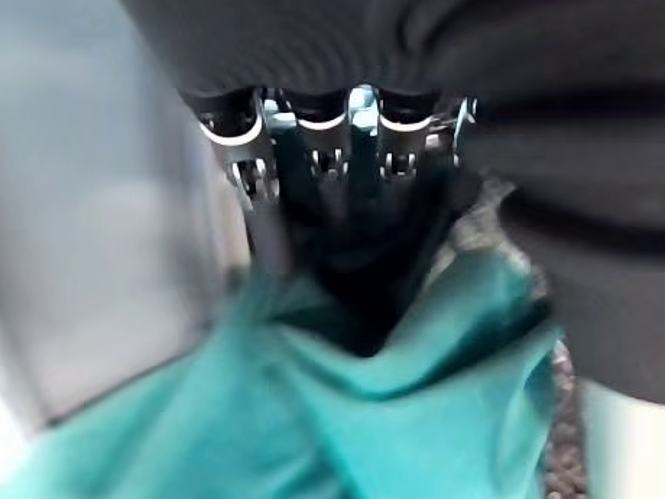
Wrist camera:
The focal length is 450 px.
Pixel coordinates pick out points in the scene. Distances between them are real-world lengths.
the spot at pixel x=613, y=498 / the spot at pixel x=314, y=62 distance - 8.5 cm
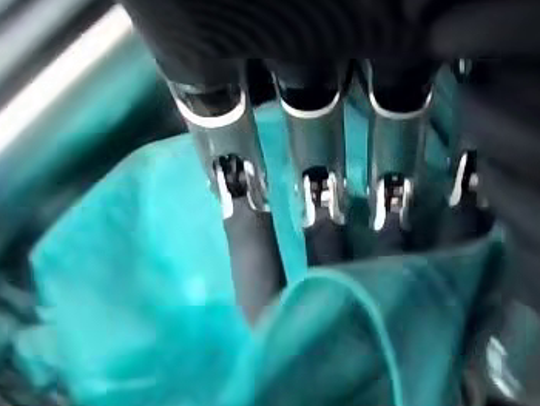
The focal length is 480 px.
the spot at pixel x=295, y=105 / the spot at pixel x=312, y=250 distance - 4.0 cm
